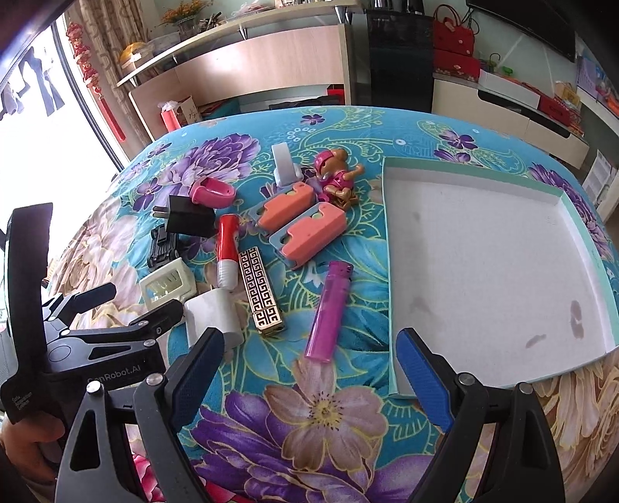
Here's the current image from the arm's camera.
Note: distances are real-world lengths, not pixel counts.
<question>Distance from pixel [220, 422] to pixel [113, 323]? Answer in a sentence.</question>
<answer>The actual distance between pixel [113, 323] and pixel [220, 422] is close to 17.9 cm.</answer>
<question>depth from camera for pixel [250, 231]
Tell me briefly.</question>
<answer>In camera coordinates, pixel [250, 231] has a depth of 24.1 cm.</answer>
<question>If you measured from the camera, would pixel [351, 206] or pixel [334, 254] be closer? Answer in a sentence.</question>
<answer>From the camera's viewpoint, the closer of pixel [351, 206] and pixel [334, 254] is pixel [334, 254].</answer>
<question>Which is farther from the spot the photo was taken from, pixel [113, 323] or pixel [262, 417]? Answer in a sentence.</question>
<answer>In terms of distance to the camera, between pixel [113, 323] and pixel [262, 417] the larger belongs to pixel [113, 323].</answer>
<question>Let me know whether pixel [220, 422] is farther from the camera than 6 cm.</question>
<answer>yes</answer>
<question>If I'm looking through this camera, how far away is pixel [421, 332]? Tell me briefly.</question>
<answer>In camera coordinates, pixel [421, 332] has a depth of 15.7 cm.</answer>
